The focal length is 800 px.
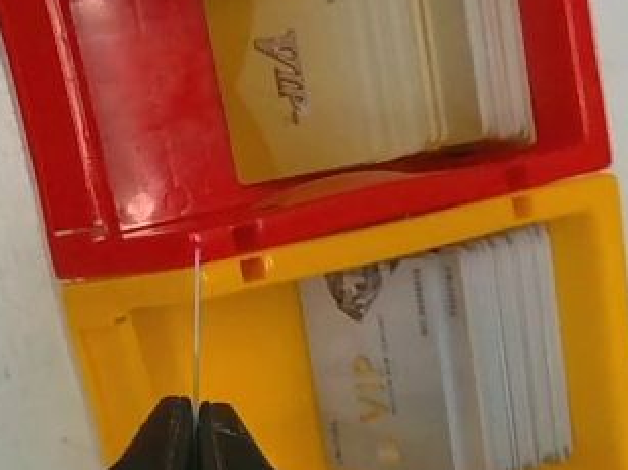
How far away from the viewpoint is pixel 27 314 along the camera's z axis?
11.34 inches

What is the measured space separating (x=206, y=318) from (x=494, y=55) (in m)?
0.137

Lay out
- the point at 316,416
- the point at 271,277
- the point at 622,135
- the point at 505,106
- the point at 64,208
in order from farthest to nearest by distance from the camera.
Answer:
the point at 622,135 > the point at 316,416 > the point at 505,106 > the point at 64,208 > the point at 271,277

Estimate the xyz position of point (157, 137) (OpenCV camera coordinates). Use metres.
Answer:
(-0.059, -0.036, 0.299)

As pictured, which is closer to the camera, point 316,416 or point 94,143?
point 94,143

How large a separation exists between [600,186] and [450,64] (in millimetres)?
65

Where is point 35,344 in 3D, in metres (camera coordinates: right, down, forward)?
(-0.105, 0.041, 0.289)

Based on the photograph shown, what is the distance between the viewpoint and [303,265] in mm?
238

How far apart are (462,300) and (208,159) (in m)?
0.106

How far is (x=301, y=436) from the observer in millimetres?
320

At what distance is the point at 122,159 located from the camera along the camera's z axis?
0.966 feet

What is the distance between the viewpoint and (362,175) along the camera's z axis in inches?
10.62

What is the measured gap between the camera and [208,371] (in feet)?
1.005

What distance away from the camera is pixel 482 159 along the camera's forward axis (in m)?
0.290

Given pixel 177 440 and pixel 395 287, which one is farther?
pixel 395 287

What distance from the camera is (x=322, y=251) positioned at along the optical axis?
239mm

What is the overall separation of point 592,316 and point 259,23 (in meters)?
0.153

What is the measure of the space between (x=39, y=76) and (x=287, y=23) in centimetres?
9.0

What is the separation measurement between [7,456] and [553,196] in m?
0.214

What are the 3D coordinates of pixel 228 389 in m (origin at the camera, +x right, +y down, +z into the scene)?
(-0.034, 0.061, 0.310)

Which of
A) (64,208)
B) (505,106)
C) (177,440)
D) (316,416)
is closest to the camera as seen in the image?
(177,440)

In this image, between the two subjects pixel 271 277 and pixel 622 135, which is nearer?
pixel 271 277

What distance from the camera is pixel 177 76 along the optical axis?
0.300 meters
